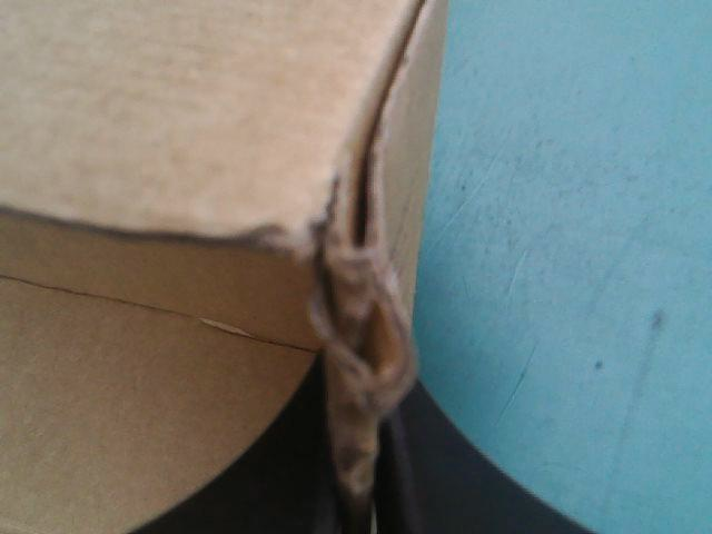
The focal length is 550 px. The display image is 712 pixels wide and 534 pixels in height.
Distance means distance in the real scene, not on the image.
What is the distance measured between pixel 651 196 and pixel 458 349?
0.422 ft

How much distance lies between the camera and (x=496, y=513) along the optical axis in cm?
6.3

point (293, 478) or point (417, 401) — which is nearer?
point (293, 478)

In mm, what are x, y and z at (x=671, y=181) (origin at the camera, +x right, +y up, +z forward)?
(165, 31, 289)

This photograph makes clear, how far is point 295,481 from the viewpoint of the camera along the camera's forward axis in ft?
0.230

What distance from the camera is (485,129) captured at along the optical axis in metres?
0.311

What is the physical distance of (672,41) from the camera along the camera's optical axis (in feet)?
0.990

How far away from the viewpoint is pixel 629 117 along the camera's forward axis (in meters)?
0.299

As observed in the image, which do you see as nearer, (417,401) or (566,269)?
(417,401)

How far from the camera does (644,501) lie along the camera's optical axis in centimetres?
26.8

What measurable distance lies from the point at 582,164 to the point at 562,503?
0.571ft

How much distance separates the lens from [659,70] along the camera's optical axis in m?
0.300

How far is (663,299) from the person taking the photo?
0.280 m

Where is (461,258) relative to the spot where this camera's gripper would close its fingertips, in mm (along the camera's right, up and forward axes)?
(57, 22, 178)

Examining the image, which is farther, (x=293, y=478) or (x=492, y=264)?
(x=492, y=264)

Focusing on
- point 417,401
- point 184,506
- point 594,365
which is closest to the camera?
point 184,506

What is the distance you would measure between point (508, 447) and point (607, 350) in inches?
2.77

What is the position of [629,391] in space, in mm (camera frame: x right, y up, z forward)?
(137, -75, 277)

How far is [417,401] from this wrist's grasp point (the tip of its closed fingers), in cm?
3.0

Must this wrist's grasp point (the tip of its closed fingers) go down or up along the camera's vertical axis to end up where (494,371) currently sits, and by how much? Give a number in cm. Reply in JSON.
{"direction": "down", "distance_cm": 3.6}

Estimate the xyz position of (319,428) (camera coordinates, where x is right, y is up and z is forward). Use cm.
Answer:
(-0.5, -2.9, 8.5)

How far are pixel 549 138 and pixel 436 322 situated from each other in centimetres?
11.8

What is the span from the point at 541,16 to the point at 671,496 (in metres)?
0.261

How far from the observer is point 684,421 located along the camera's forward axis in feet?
0.887

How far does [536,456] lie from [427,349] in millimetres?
74

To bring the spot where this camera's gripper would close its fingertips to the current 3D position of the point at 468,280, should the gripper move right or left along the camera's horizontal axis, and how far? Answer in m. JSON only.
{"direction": "right", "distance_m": 0.061}

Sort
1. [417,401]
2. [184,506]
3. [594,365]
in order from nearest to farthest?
[184,506] → [417,401] → [594,365]
